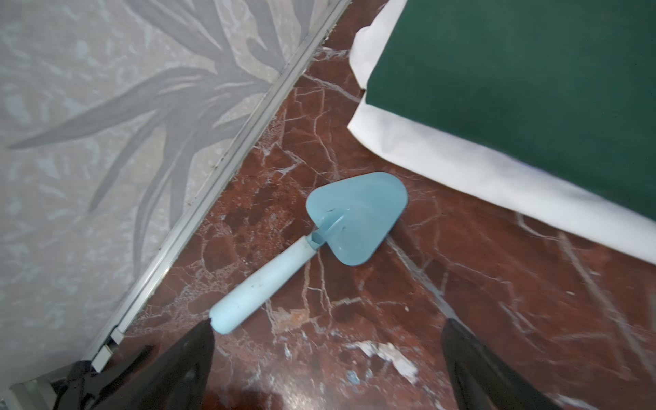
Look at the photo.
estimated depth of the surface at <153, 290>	23.4 cm
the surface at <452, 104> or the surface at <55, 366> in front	The surface at <452, 104>
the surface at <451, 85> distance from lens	16.5 cm
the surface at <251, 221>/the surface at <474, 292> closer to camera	The surface at <474, 292>
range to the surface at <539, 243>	18.2 cm
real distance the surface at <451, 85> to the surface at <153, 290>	31.9 cm
